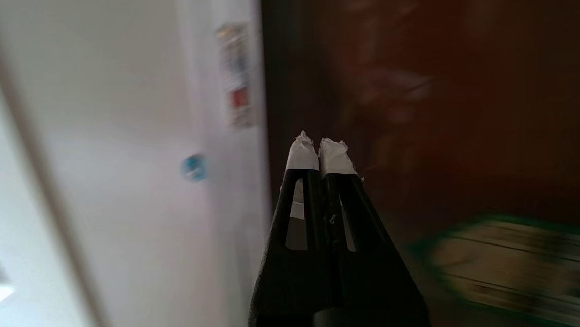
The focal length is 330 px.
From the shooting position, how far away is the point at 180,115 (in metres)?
0.609

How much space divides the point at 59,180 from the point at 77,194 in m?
0.059

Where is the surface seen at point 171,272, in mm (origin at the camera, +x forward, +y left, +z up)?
(824, 299, -274)

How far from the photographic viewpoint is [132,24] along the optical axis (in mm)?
559

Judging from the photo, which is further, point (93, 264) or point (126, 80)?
point (93, 264)

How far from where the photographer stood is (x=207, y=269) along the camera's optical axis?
772 millimetres

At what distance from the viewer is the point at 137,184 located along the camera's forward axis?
28.57 inches

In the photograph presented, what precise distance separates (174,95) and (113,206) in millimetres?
366

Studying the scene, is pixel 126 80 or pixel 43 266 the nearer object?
pixel 126 80

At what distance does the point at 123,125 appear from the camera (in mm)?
665

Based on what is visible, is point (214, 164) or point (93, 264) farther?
point (93, 264)

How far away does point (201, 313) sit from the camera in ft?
2.816

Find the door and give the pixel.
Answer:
(446,104)

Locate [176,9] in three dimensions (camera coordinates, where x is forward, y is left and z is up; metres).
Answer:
(0.521, 0.183, 0.247)

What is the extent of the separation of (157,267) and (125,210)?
0.564 ft

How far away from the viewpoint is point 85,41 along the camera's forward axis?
1.988 ft

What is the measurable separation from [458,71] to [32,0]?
74.7cm

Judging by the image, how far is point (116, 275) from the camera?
0.915 metres
